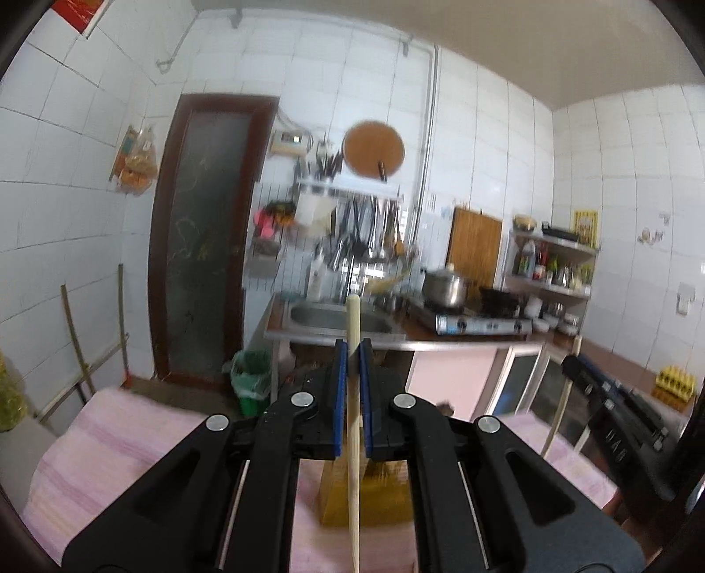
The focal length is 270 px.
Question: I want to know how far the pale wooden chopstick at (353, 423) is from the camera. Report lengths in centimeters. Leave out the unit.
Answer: 10.6

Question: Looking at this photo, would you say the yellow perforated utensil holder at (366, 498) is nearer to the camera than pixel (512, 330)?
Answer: yes

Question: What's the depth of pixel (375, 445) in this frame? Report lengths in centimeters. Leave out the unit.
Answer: 6.5

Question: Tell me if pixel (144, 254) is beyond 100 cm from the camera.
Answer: yes

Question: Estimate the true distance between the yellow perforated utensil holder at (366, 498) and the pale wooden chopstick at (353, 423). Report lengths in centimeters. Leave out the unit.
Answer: 23.5

